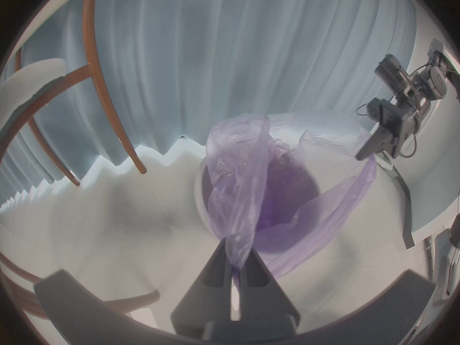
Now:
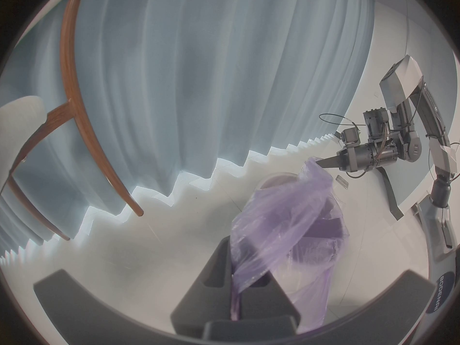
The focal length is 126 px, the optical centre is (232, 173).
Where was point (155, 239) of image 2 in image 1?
[142, 190]
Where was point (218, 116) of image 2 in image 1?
[212, 82]
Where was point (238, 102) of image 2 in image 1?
[242, 72]
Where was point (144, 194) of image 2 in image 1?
[146, 154]
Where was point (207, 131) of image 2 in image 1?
[202, 96]
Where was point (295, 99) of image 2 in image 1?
[314, 80]
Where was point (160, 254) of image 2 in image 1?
[141, 203]
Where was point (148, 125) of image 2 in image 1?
[145, 85]
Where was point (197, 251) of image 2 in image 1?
[172, 209]
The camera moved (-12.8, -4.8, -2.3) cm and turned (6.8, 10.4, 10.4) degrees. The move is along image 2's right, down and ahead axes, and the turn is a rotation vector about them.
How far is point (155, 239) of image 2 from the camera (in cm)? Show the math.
In image 1: (142, 190)
Lens distortion: too large to triangulate
Depth by eye: about 35.5 cm
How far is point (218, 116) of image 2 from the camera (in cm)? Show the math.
In image 1: (212, 82)
Lens distortion: too large to triangulate
Depth by eye: about 37.2 cm
